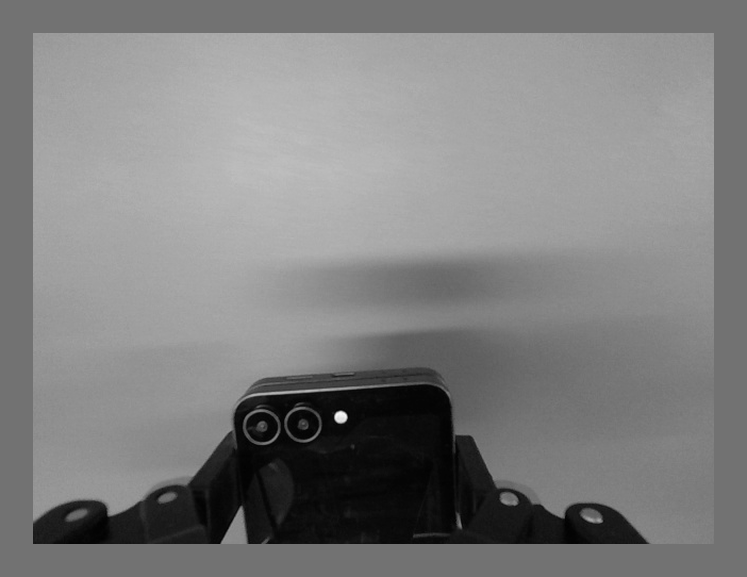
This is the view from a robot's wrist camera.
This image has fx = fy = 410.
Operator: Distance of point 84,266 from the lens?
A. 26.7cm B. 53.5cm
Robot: A. 26.7cm
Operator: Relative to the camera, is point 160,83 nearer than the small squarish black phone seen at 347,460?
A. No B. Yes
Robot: A. No
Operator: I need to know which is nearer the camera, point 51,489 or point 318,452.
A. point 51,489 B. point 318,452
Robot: B. point 318,452
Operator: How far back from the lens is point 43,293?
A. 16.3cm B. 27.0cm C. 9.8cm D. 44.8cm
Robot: B. 27.0cm
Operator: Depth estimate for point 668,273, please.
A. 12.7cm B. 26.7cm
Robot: B. 26.7cm
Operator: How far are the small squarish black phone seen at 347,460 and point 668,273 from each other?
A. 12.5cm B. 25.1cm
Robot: B. 25.1cm
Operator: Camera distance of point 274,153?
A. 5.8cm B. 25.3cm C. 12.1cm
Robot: B. 25.3cm
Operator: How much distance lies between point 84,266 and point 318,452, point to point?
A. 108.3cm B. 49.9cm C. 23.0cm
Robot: C. 23.0cm
